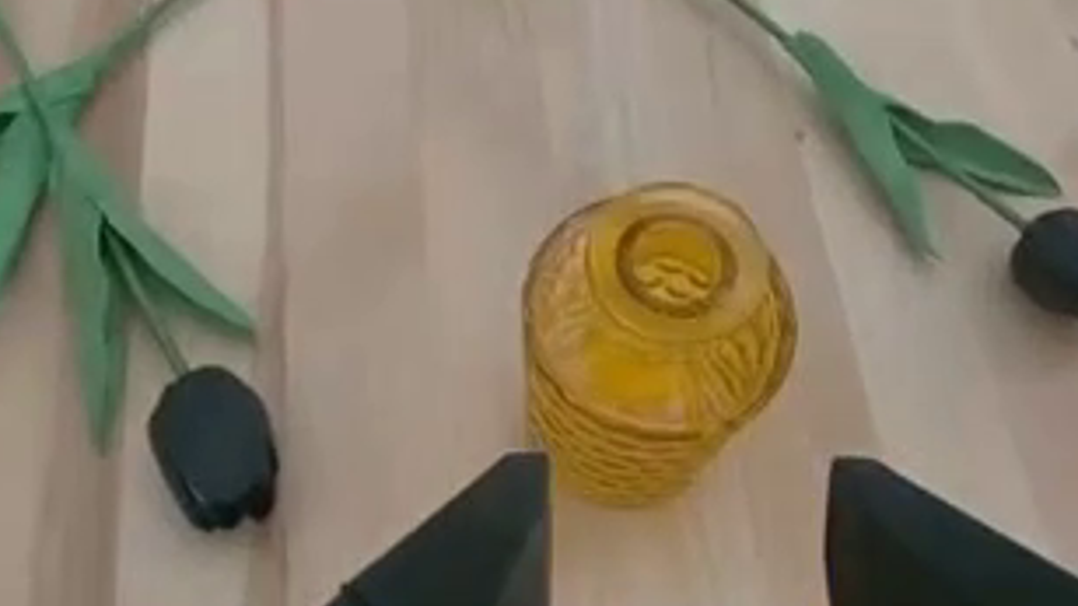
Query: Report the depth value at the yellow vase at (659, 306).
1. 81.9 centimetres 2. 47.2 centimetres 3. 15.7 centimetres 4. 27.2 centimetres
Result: 4. 27.2 centimetres
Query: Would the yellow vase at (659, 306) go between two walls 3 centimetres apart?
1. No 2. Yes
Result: 1. No
